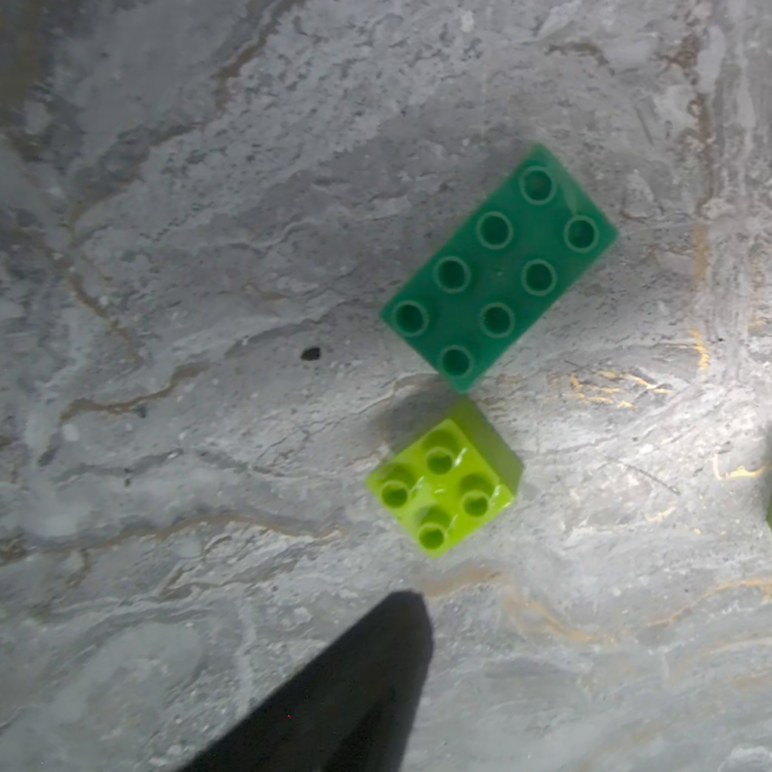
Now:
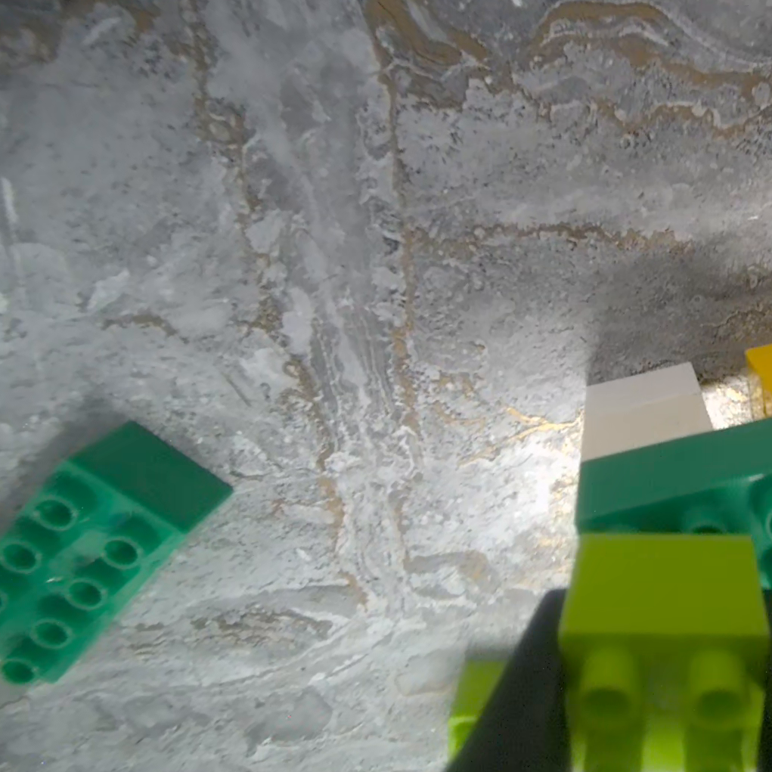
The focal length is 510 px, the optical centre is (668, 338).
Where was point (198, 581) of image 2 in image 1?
[564, 331]
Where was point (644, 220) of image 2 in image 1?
out of view
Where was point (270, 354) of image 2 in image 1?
[680, 91]
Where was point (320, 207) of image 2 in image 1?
out of view
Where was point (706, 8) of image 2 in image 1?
out of view
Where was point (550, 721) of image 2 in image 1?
on the gripper
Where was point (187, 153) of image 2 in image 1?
out of view
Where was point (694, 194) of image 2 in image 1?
out of view
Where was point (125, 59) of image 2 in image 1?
out of view
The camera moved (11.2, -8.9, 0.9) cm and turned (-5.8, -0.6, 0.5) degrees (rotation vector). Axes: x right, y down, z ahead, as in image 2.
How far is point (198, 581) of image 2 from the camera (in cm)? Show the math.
Match in image 1: (564, 331)
Lens distortion: small, but non-square pixels can throw off triangulation
Depth ≈ 15.7 cm
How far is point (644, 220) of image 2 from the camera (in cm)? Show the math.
Match in image 1: out of view, so can't triangulate
Depth ≈ 13.6 cm
